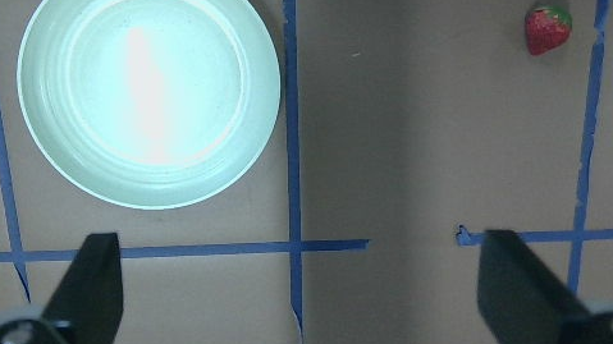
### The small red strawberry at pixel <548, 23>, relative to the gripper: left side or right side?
right

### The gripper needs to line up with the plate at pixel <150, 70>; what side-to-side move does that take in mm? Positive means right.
-100

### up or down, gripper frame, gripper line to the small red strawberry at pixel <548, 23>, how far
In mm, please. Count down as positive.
-38

